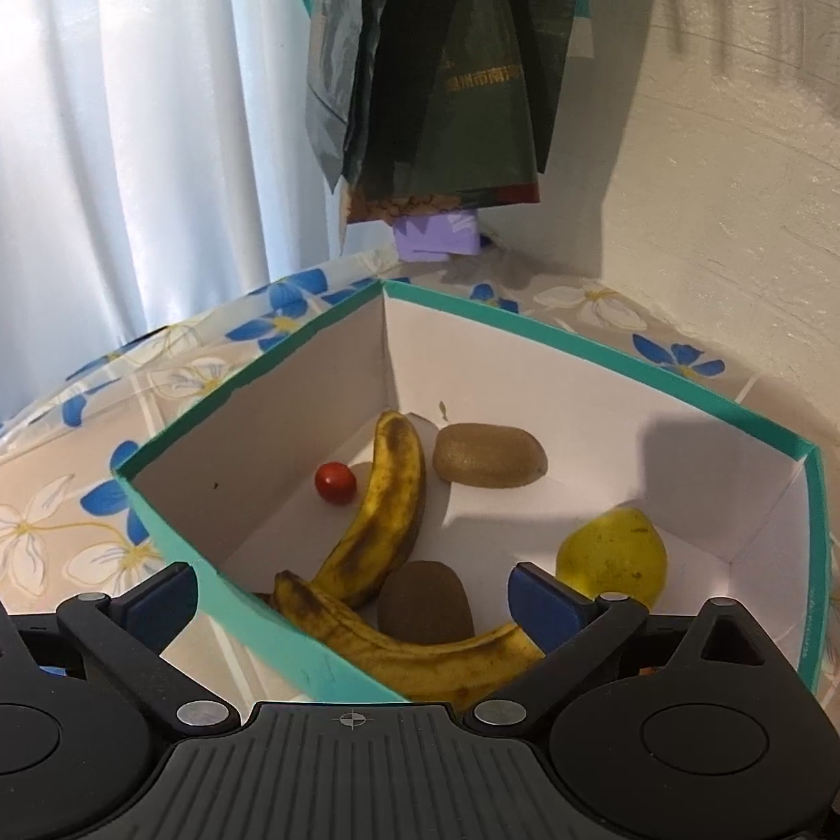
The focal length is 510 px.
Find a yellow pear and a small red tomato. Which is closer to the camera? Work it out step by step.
Yellow pear: at (613, 557), depth: about 21.4 cm
Small red tomato: at (334, 482), depth: about 31.6 cm
Comparison: 21.4 < 31.6
Answer: yellow pear
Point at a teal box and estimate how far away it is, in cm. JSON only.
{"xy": [572, 342], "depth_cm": 25.7}
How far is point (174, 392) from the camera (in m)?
0.418
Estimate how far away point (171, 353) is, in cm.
45.2
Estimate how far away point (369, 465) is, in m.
0.343
